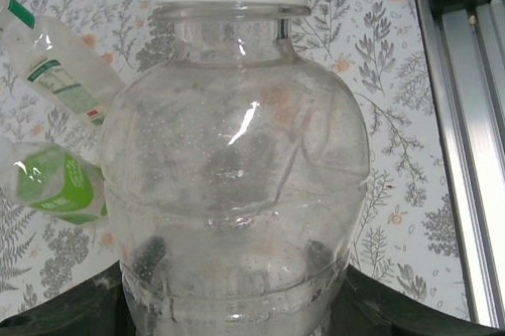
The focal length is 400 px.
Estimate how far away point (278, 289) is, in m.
0.074
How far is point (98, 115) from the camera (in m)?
0.460
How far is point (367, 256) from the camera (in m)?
0.342
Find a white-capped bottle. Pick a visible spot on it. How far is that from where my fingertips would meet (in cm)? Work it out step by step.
Where the fingertips would meet: at (236, 248), depth: about 14.9 cm
White-capped bottle: at (42, 177), depth: about 34.7 cm
Forward = object depth - fingertip depth = 34.7 - 14.9 = 19.8 cm
Right of the fingertips: about -16.9 cm
Down from the fingertips: about -3.8 cm
Straight-line distance = sqrt(forward^2 + right^2 + down^2) = sqrt(19.8^2 + (-16.9)^2 + (-3.8)^2) = 26.3 cm
